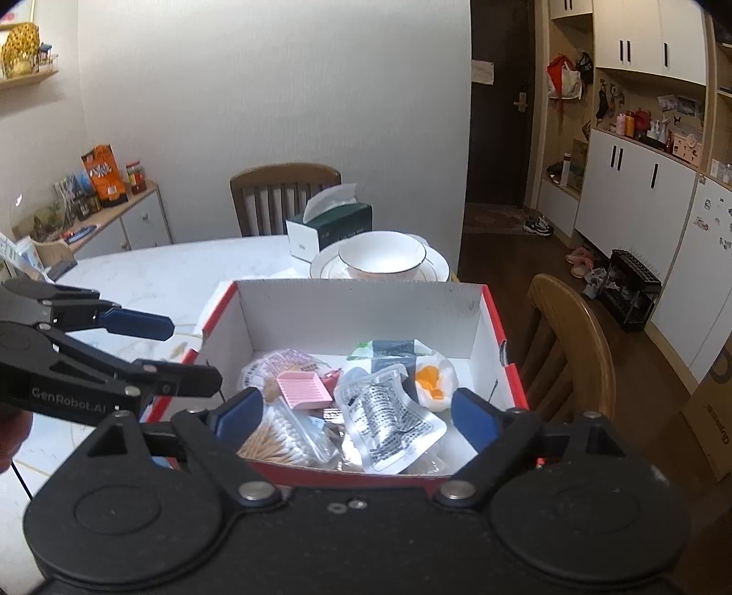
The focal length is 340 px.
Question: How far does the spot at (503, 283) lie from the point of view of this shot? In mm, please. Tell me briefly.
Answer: The spot at (503, 283) is at a depth of 1911 millimeters.

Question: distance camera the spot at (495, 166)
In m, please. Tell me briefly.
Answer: Seen from the camera, the spot at (495, 166) lies at a depth of 2.649 meters.

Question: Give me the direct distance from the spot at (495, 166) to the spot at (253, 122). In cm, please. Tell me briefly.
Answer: The spot at (253, 122) lies at a distance from the spot at (495, 166) of about 230.2 centimeters.

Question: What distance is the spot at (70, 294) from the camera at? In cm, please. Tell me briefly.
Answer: The z-distance from the camera to the spot at (70, 294) is 16.4 centimeters.

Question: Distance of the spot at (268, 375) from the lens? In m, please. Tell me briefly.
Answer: The spot at (268, 375) appears at a camera distance of 0.321 meters.

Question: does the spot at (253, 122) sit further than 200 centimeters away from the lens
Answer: no

